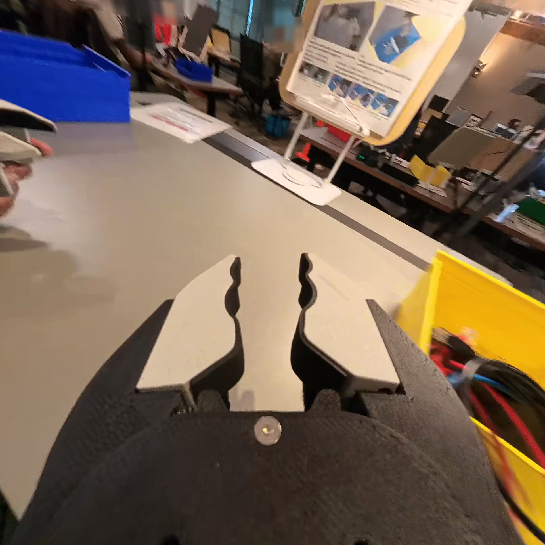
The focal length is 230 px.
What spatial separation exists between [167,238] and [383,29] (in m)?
0.590

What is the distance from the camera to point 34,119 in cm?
21.4

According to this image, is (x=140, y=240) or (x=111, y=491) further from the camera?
(x=140, y=240)

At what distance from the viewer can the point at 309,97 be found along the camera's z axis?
0.563 meters

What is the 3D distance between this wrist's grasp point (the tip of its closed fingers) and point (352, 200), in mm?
572

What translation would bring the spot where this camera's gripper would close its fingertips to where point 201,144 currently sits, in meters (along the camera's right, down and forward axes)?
(-0.190, -0.340, 0.476)

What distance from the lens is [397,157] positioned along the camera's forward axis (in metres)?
1.945

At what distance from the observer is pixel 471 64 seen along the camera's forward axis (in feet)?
16.034

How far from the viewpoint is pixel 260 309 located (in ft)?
0.978

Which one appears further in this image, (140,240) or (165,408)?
(140,240)

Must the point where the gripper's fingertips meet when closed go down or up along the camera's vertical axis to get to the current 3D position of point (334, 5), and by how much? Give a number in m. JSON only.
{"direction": "up", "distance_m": 0.563}

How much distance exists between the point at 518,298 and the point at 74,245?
568 mm

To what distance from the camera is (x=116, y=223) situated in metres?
0.334

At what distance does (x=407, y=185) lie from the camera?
4.885 feet

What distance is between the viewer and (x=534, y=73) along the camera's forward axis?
1.110m

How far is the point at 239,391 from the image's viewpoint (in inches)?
8.80

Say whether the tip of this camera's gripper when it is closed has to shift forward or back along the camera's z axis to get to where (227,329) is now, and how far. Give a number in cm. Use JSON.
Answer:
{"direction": "back", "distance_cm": 6.5}

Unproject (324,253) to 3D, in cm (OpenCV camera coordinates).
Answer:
(9.8, -3.6, 42.6)

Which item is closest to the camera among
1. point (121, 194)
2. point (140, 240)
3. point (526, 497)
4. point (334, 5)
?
point (526, 497)

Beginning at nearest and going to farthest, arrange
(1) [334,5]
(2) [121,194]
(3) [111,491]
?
(3) [111,491] < (2) [121,194] < (1) [334,5]

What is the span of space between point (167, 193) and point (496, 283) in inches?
20.73

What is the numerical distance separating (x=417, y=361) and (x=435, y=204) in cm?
174.5

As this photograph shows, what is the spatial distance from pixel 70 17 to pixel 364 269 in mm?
2435

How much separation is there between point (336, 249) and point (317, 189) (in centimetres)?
24.6

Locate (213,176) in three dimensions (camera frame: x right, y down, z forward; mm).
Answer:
(-133, -215, 514)

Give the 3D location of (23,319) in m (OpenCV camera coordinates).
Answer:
(-0.235, 0.044, 0.216)

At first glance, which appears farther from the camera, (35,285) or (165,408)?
(35,285)
